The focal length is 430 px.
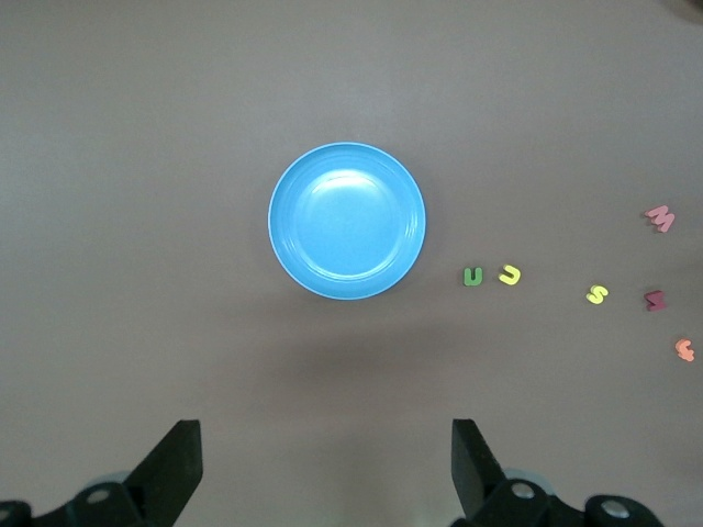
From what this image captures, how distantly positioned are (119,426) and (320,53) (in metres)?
0.58

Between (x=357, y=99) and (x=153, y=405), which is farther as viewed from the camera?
(x=153, y=405)

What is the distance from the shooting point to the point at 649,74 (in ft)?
1.71

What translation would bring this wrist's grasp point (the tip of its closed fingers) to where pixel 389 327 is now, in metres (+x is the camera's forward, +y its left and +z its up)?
(0.416, -0.057, -0.019)

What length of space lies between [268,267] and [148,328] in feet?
0.62

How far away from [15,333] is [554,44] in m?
0.81

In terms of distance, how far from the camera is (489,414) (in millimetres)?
599

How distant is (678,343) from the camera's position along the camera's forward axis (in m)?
0.58

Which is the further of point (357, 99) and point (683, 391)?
point (683, 391)

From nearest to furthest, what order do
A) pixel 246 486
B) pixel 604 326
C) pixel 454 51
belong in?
pixel 454 51
pixel 604 326
pixel 246 486

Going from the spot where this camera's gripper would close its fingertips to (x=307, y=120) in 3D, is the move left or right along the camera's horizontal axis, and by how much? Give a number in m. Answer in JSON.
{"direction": "left", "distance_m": 0.050}

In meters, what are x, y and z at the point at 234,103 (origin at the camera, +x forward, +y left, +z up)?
(0.533, 0.152, 0.207)

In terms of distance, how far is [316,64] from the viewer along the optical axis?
52.4cm

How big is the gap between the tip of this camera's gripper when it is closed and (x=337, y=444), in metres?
0.48

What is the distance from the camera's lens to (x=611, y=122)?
53.2 centimetres

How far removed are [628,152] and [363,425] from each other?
0.51m

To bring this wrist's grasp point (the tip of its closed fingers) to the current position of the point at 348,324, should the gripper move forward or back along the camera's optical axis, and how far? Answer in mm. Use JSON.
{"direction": "forward", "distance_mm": 415}

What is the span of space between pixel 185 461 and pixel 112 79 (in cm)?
55.5

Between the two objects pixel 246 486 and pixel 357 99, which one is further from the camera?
pixel 246 486

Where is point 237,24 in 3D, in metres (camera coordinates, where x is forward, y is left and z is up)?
(0.518, 0.144, 0.299)

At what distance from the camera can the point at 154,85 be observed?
0.53 m

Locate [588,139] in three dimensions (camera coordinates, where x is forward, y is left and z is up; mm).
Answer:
(536, -296, 163)

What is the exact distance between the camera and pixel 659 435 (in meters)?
0.60

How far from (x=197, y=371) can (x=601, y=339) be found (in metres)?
0.56

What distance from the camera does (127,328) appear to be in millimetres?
585

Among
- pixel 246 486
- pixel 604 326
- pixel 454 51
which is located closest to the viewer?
pixel 454 51

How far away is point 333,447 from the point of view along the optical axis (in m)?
0.61
